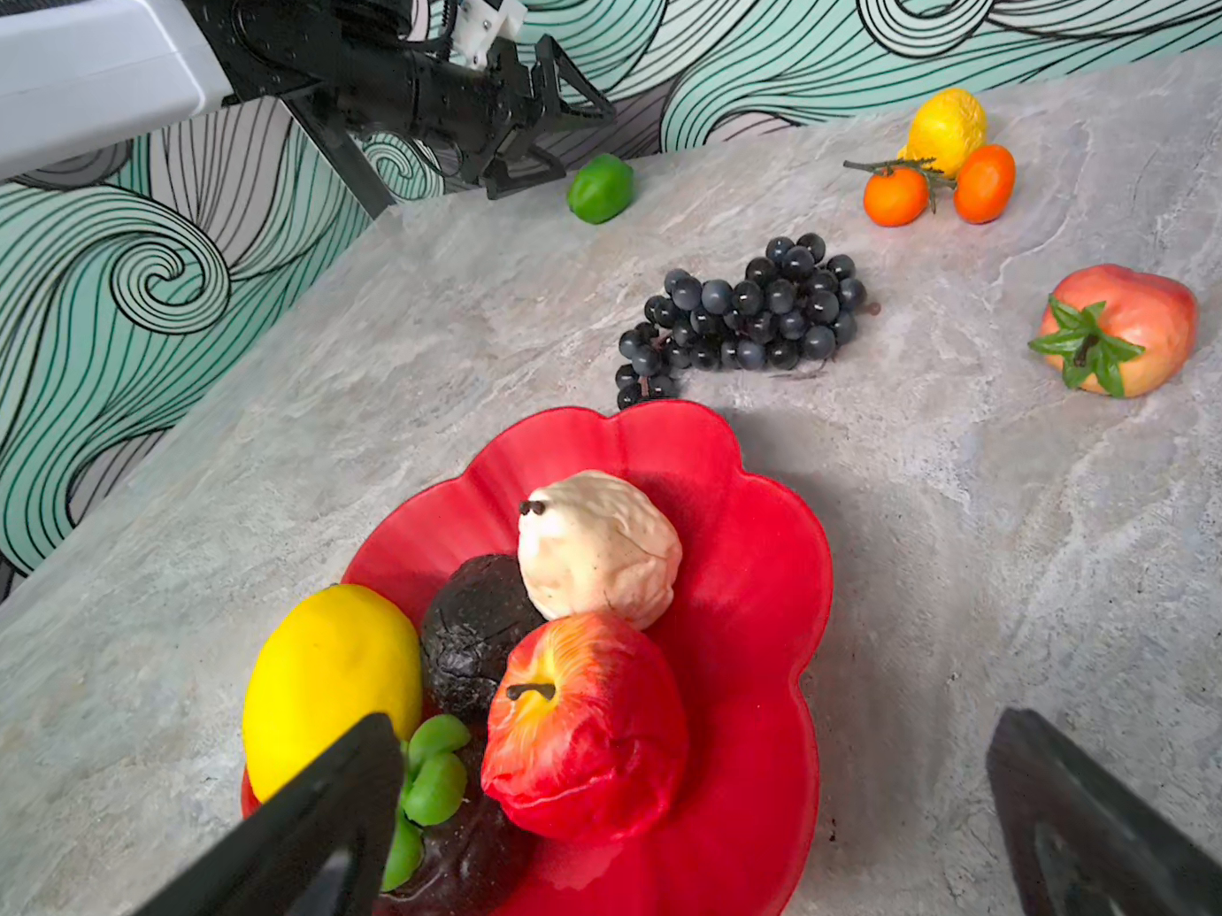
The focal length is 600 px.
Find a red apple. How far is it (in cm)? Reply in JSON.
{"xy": [584, 763], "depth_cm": 19.0}
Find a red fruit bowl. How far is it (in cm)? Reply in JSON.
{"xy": [696, 881], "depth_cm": 18.7}
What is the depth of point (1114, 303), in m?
0.253
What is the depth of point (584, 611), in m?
0.238
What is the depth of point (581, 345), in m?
0.451
